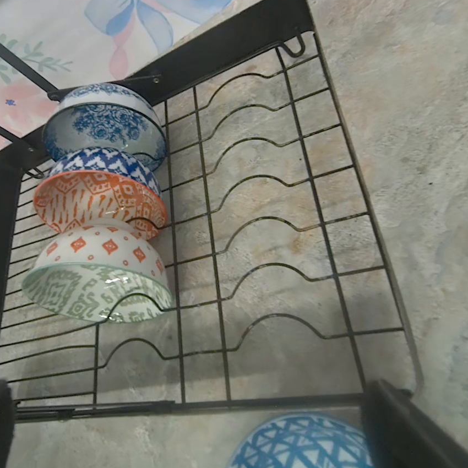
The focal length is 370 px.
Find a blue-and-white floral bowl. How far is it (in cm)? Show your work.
Location: (86, 129)
Edge pixels: (51, 117), (162, 130)
Apparent span = √((162 - 51)² + (130 - 117)²) = 112 px
Actual span ≈ 10.7 cm
Distance from the camera = focal length × actual span / apparent span = 370 × 10.7 / 112 = 35.3 cm
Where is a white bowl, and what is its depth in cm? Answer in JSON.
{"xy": [79, 262], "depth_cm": 25.3}
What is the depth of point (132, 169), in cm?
30.3
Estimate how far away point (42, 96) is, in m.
0.525
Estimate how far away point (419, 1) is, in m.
0.314
